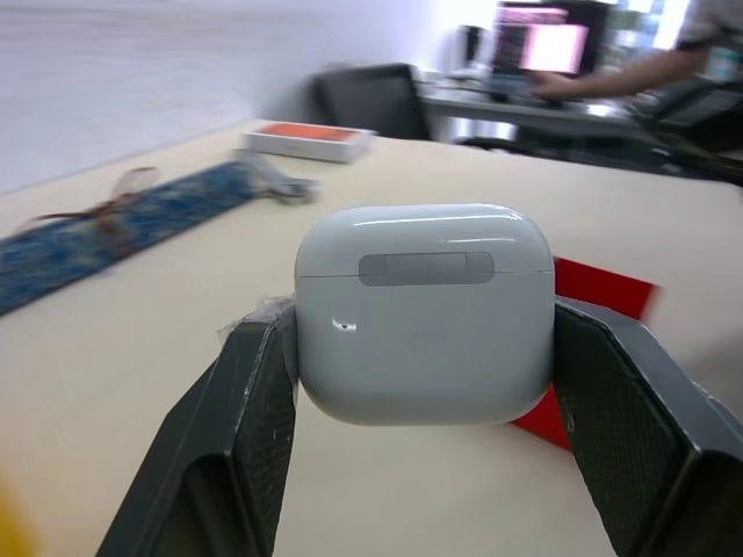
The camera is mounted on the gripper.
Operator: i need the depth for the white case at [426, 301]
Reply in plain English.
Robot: From the viewpoint of this photo, the white case at [426, 301] is 8.9 cm away.
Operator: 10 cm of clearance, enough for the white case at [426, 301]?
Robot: Yes.
